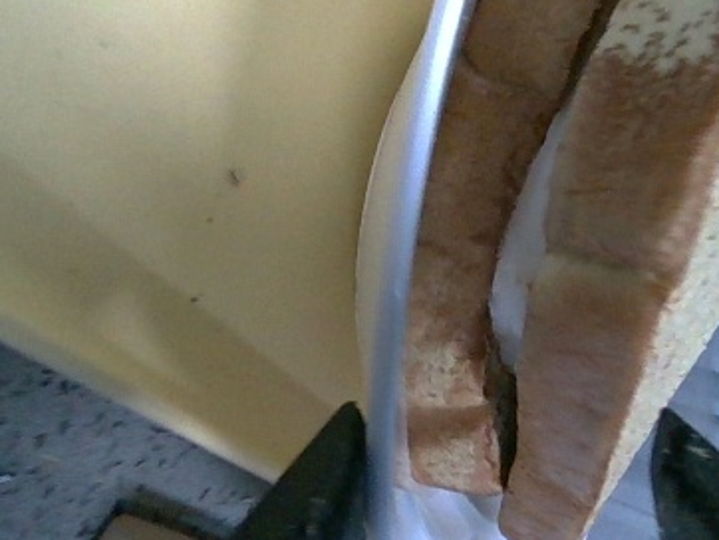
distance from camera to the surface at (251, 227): 13.7 centimetres
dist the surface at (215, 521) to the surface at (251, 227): 5.7 centimetres
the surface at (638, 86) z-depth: 7.0 centimetres
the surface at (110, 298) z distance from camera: 11.3 centimetres
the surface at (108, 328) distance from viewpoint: 11.4 centimetres
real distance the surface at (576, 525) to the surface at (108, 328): 7.2 centimetres
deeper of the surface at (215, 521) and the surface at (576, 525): the surface at (215, 521)
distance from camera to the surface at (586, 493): 10.3 centimetres
